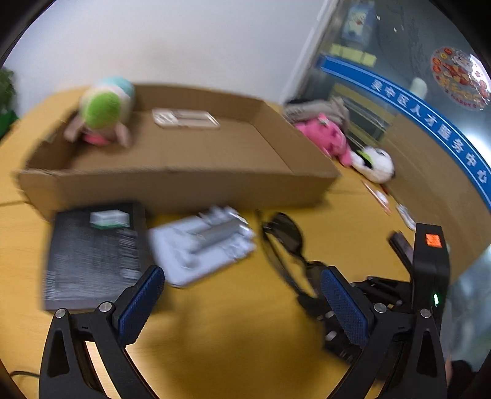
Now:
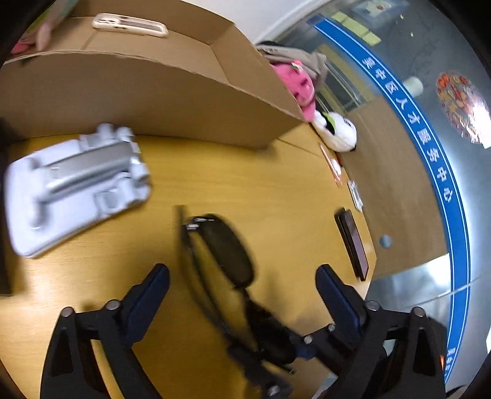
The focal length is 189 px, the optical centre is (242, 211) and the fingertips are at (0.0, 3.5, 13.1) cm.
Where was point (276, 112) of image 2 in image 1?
[320, 177]
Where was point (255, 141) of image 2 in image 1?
[312, 200]
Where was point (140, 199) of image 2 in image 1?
[253, 250]
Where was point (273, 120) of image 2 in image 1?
[319, 183]
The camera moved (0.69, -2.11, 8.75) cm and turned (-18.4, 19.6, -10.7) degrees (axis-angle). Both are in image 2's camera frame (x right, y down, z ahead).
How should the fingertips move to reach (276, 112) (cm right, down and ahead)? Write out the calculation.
Same point in image 1: (320, 177)
Lens distortion: too large to triangulate
Estimated depth ~ 16.0 cm
Right of the camera ~ 3.2 cm
Down from the camera ~ -9.4 cm
From the fingertips = (right, down, depth) - fingertips = (3.2, -9.4, 16.0) - (0.0, 3.5, 13.1) = (3.2, -12.9, 2.9) cm
Between the fingers? no
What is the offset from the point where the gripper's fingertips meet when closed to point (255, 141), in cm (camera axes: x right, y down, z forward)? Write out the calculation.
Same point in image 1: (312, 200)
Lens distortion: small
Without the rotation = (312, 200) rotated by (18.4, -19.6, 10.7) degrees = (253, 146)
Shift in y = 146 - 141 = 5 px, too small to triangulate
Estimated depth ~ 22.4 cm
Right of the camera ~ 1.6 cm
Down from the camera ~ -8.6 cm
From the fingertips = (right, down, depth) - fingertips = (1.6, -8.6, 22.4) - (0.0, 3.5, 13.1) = (1.6, -12.1, 9.3) cm
Between the fingers? no
